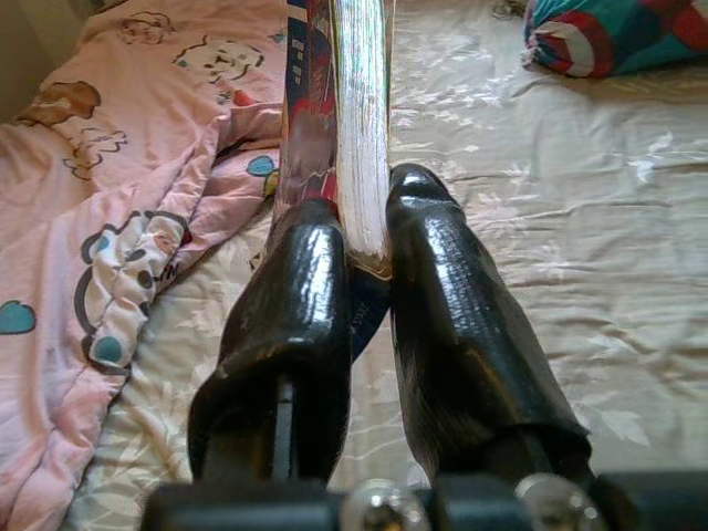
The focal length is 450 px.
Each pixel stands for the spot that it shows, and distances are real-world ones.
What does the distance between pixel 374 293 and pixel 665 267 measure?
1.960 ft

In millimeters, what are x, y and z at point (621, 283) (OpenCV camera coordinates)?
(321, 26, 523)

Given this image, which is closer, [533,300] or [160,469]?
[160,469]

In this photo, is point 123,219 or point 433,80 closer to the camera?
point 123,219

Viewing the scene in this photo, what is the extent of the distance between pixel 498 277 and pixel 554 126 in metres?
0.787

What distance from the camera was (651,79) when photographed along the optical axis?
0.828 m

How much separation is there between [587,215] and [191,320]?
533 mm

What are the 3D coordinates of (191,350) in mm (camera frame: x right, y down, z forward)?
(-172, 95, 480)

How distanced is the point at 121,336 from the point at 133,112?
0.495 metres

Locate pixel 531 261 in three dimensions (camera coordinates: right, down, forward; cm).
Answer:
(22.6, 0.0, 55.4)

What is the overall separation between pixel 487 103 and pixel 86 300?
708 mm

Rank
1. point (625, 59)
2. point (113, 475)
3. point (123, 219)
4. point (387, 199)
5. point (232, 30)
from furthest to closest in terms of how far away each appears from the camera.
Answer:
point (232, 30)
point (625, 59)
point (123, 219)
point (113, 475)
point (387, 199)

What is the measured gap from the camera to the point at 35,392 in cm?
41.4

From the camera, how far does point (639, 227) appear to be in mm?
585

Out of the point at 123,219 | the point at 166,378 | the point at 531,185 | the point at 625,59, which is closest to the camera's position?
the point at 166,378

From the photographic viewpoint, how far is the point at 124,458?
402 mm

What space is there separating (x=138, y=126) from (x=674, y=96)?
94.1 centimetres

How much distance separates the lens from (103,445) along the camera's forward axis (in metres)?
0.410

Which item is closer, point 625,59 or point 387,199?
point 387,199

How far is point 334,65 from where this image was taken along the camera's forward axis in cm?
9.3

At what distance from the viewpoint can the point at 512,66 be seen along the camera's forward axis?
893mm

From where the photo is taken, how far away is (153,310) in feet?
1.685

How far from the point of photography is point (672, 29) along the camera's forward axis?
0.760 meters
